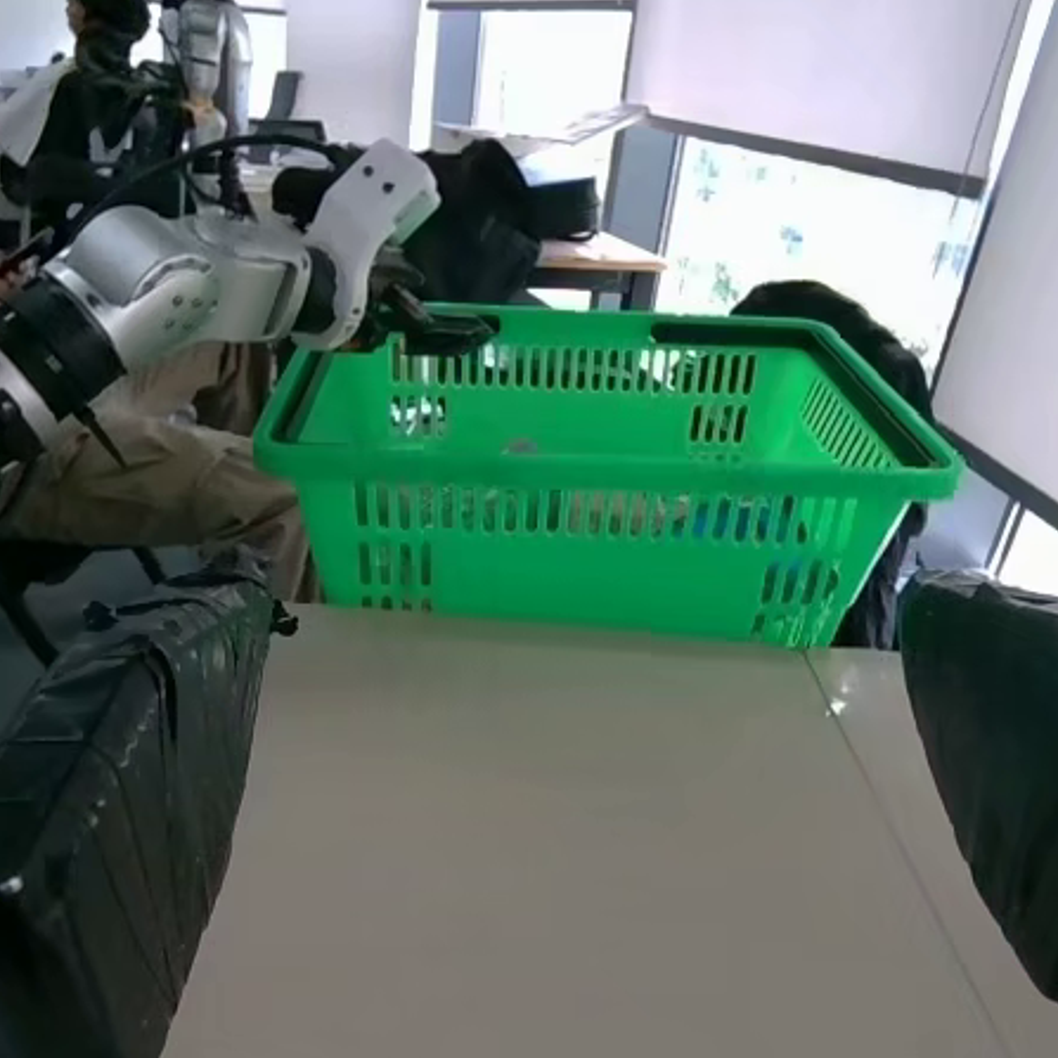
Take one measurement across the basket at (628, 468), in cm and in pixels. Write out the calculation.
True span: about 40.7 cm
Opposite edges: (256, 434), (944, 498)
Span in the image = sqrt((944 - 256)^2 + (498 - 434)^2) = 691 px
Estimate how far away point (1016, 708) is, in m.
0.079
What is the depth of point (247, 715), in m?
0.094
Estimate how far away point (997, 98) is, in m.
1.236
